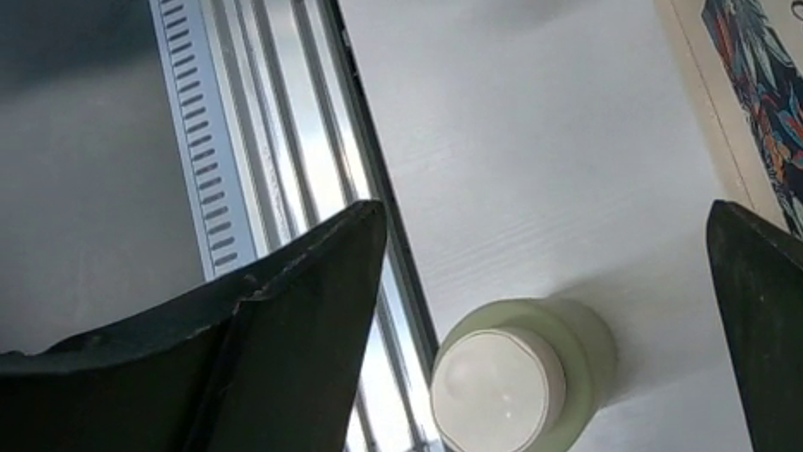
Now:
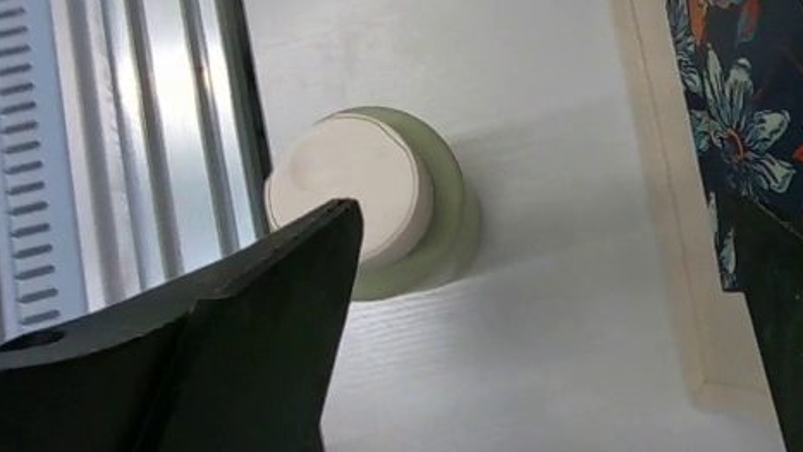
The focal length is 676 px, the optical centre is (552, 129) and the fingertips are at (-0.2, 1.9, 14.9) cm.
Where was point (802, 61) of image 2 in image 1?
out of view
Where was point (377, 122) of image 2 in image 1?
[511, 337]
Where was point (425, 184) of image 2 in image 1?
[555, 382]
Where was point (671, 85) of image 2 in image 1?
[768, 200]
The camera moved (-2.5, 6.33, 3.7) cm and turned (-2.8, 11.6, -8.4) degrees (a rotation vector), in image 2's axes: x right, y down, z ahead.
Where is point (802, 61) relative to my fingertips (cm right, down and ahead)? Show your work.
Same point in image 1: out of view, so can't triangulate
Estimated depth ~ 22.2 cm
Right of the camera = (x - centre x) * depth / focal length = (802 - 552) * 22.2 / 676 = 8.2 cm
Down from the camera = (y - centre y) * depth / focal length = (61 - 129) * 22.2 / 676 = -2.2 cm
Offset = (right, down, depth) - fingertips = (8.2, -2.2, 22.2) - (-0.2, 1.9, 14.9) = (8.4, -4.1, 7.3) cm
Would closing now pinch that exact spot? no
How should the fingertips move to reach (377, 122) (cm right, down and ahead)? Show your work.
Same point in image 1: (511, 337)
Lens distortion: small
Without the rotation = (511, 337) rotated by (2.8, -11.6, 8.4) degrees = (343, 290)
Shift in y = 290 - 122 = 168 px
Pixels from centre = 290 - 129 = 161 px
Depth = (focal length * move down - pixels from centre * move ahead) / shift = (676 * 6.33 - 161 * 3.7) / 168 = (4279.08 - 595.7) / 168 = 3683.38 / 168 = 21.9 cm
Right of the camera = (x - centre x) * depth / focal length = (377 - 552) * 21.9 / 676 = -5.7 cm
Down from the camera = (y - centre y) * depth / focal length = (122 - 129) * 21.9 / 676 = -0.2 cm
Offset = (right, down, depth) - fingertips = (-5.7, -0.2, 21.9) - (-0.2, 1.9, 14.9) = (-5.5, -2.1, 7.0) cm
Would closing now pinch that exact spot? no
